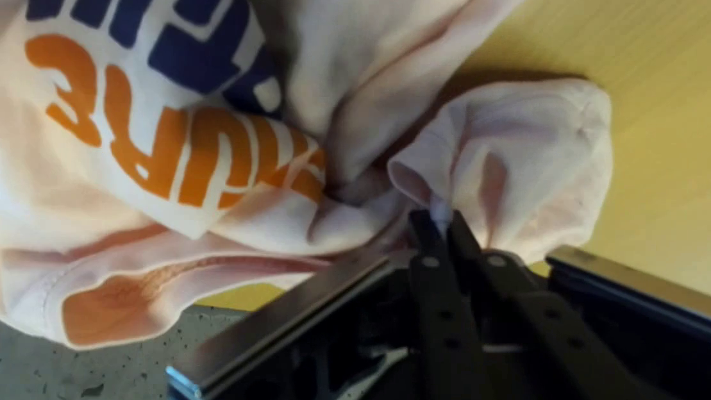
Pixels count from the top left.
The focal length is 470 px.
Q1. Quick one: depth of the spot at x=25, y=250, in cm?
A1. That's 18.8 centimetres.

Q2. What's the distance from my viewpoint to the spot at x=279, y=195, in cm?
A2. Looks like 17.0 centimetres.

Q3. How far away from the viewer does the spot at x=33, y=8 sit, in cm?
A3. Maybe 12.5 centimetres.

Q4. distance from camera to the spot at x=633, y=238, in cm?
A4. 30.0 centimetres or so.

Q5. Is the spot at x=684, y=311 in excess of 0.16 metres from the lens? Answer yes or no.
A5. No.

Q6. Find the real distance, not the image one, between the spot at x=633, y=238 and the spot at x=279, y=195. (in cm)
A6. ~24.4 centimetres

